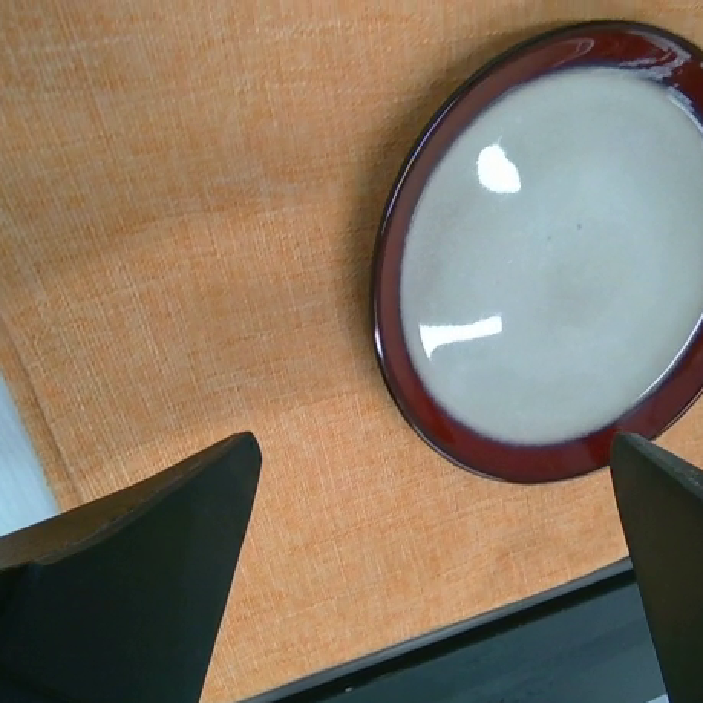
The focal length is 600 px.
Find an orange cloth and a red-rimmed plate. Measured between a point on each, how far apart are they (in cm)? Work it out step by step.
Orange cloth: pixel (170, 169), depth ≈ 20.4 cm
Red-rimmed plate: pixel (573, 241), depth ≈ 26.6 cm
Difference across the image ≈ 15.2 cm
Depth difference = 26.6 − 20.4 = 6.2 cm
Distance = √(difference across the image² + depth difference²) = √(15.2² + 6.2²) = 16.4 cm
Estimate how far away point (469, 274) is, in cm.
25.4
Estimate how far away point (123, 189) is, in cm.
19.9
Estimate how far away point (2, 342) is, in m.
0.199
